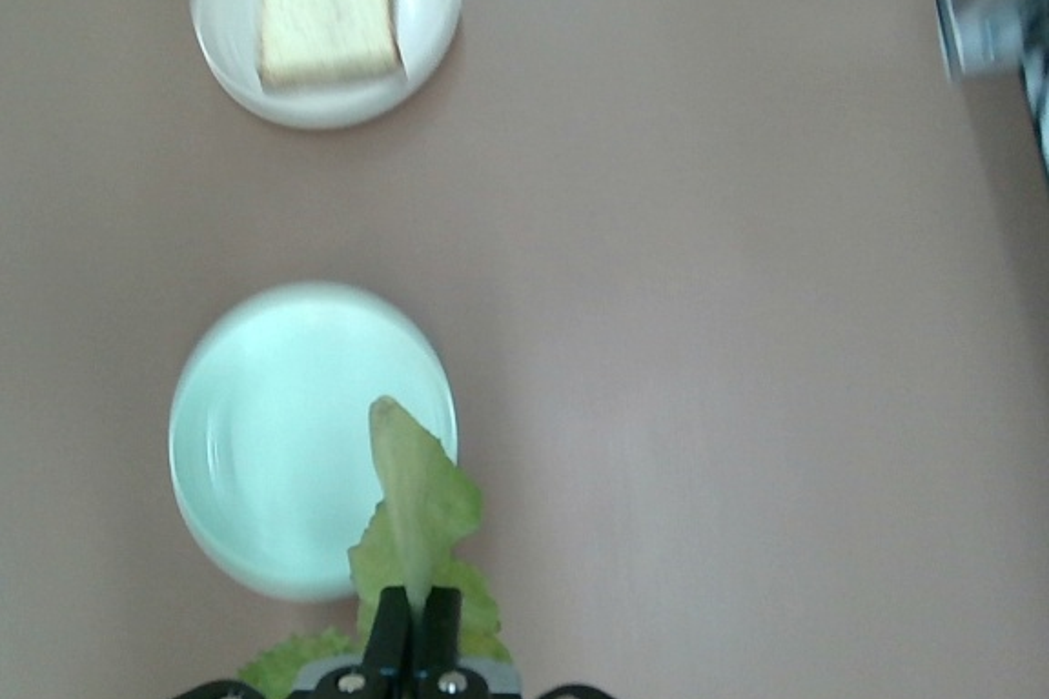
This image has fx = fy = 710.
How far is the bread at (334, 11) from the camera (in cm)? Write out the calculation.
Actual size: about 9.8 cm
Edge pixels: (263, 11), (392, 11)
Apparent size = 392 - 263 = 129 px
Distance from the camera = focal length * actual size / apparent size = 710 * 9.8 / 129 = 53.9 cm
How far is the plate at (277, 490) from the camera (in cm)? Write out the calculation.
Actual size: about 20.5 cm
Edge pixels: (207, 552), (397, 310)
Apparent size = sqrt((397 - 207)^2 + (552 - 310)^2) = 308 px
Distance from the camera = focal length * actual size / apparent size = 710 * 20.5 / 308 = 47.3 cm
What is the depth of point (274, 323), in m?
0.487
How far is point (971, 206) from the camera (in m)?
0.462
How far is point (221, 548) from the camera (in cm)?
46.7
